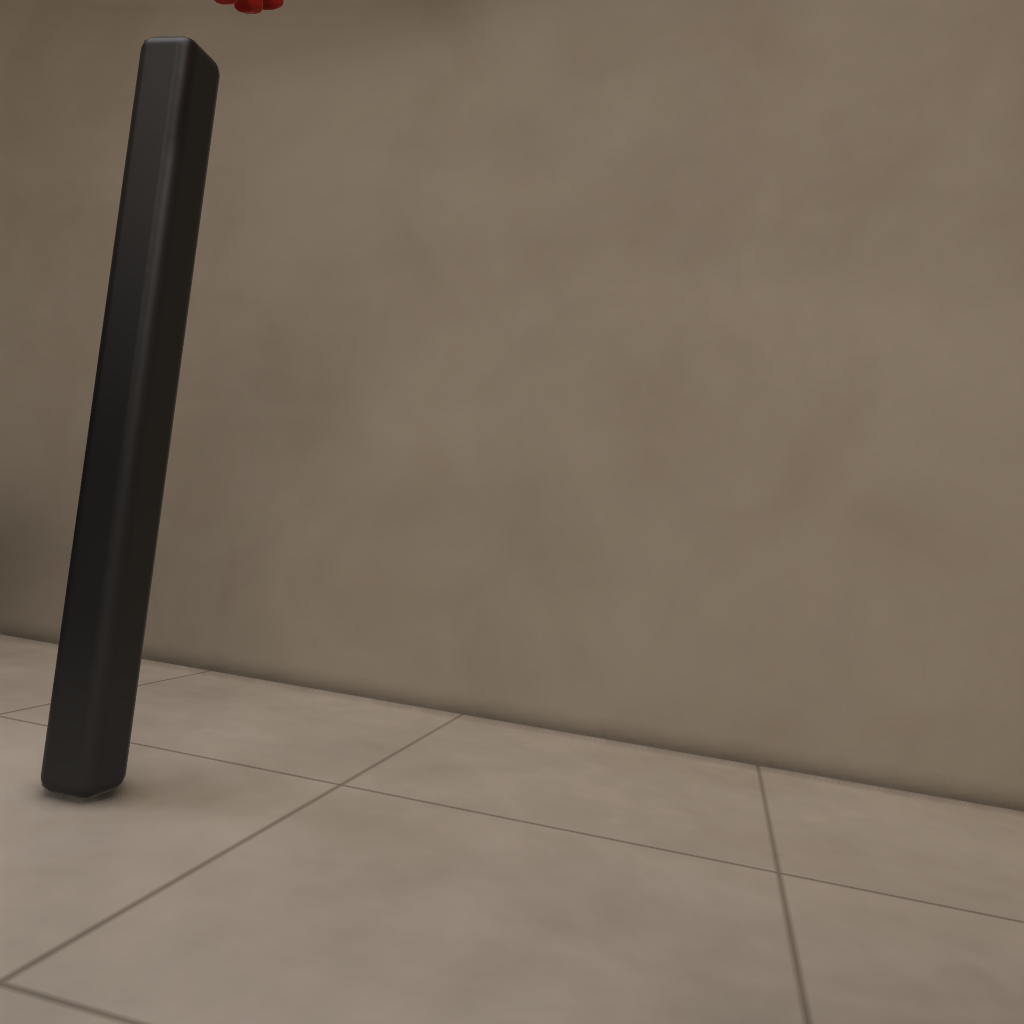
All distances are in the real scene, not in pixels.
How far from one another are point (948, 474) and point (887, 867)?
0.78 m

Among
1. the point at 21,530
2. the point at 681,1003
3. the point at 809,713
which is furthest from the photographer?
the point at 21,530

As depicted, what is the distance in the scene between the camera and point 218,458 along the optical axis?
6.495ft

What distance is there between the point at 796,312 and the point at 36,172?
1861 mm

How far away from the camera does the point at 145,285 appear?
1.05 metres

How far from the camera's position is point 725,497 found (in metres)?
1.71

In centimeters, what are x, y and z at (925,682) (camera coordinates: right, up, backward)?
(77.1, -31.8, -160.4)

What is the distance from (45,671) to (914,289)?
6.134 feet

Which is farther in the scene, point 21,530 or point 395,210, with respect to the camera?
point 21,530

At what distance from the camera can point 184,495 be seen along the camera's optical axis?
78.53 inches

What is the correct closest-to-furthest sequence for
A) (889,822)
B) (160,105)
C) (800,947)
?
1. (800,947)
2. (160,105)
3. (889,822)

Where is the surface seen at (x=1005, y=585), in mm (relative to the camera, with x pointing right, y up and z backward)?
(908, -135, -1583)

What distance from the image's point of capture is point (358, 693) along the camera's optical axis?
6.119 feet

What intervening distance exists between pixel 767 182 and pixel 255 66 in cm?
121.5

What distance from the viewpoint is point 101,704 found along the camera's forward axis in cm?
103.7

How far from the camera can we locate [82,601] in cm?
104.2

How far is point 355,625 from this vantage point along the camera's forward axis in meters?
1.88

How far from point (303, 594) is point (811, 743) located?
1.10m

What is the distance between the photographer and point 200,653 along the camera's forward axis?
1.96 m

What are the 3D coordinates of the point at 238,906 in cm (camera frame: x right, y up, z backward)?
(-25.8, -37.3, -81.3)

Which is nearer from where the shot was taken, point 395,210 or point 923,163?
point 923,163

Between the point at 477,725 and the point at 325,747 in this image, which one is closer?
the point at 325,747

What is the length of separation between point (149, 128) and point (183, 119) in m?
0.04
